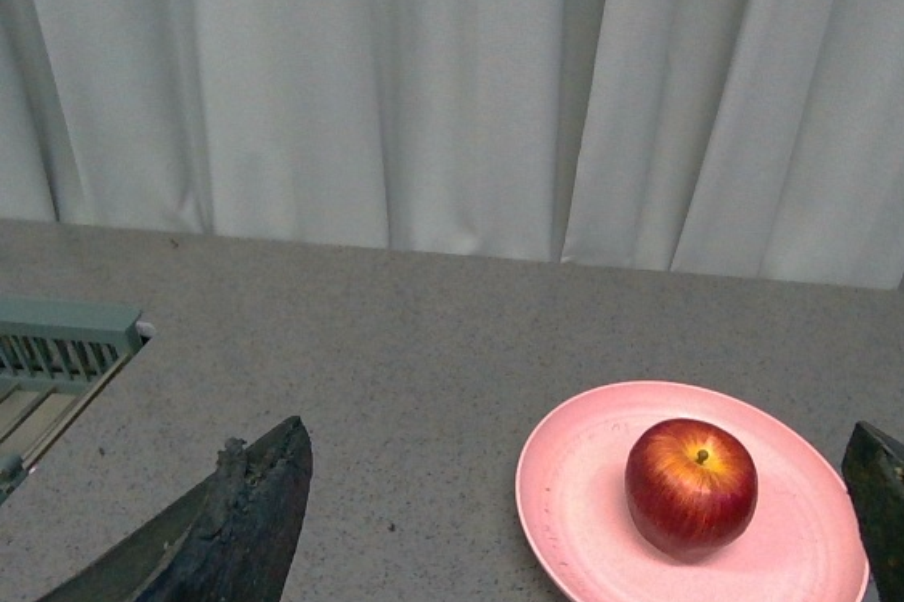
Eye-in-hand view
If the gripper moves right in the camera's view, relative to the apple is it heading toward it or away from it?
Options: toward it | away from it
toward it

After mirroring the image top-to-bottom, is the apple on the right or left side?
Options: left | right
right

One statement says the plate at pixel x=765, y=599 is right of the image centre; another says it is left. Which should be rejected, the first or the second?
Options: the second | the first
the second

